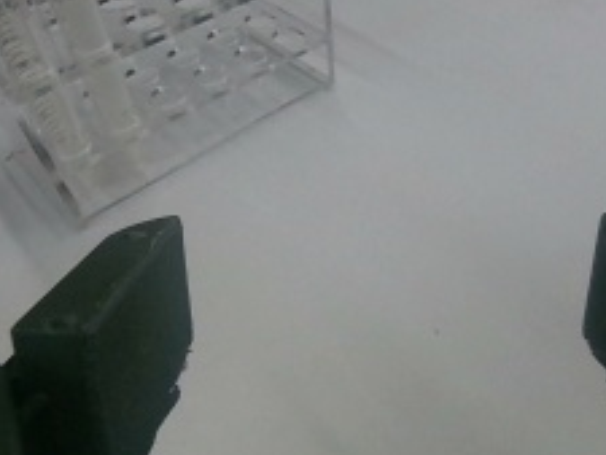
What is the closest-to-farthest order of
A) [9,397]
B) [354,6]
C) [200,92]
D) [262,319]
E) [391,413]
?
[9,397], [391,413], [262,319], [200,92], [354,6]

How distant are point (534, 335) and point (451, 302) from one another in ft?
0.11

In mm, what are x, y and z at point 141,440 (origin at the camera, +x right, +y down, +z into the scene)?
(-22, 29, 80)

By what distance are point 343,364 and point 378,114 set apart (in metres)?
0.15

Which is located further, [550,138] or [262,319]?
[550,138]

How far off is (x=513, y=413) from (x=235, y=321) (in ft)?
0.35

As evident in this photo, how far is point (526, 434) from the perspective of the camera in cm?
18.4

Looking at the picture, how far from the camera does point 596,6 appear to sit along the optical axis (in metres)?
0.36

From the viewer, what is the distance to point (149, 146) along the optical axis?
278 millimetres

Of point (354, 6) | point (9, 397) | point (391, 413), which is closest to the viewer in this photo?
point (9, 397)

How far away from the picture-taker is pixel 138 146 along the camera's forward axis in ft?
0.90

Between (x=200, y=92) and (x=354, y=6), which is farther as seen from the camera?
(x=354, y=6)

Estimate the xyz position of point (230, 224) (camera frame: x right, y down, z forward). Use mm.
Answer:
(-31, -1, 263)

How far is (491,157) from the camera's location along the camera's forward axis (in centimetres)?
27.7

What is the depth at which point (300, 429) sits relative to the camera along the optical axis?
0.19 m

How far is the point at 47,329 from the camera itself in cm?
7.0

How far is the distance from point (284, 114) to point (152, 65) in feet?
0.25

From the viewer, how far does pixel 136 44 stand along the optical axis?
0.805 feet

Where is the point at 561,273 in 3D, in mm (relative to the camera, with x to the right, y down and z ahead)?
(103, 18, 226)

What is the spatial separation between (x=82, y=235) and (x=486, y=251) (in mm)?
176

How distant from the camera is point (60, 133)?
24.3cm

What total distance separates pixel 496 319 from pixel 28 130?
0.20 meters

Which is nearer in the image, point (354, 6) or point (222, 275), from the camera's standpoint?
point (222, 275)
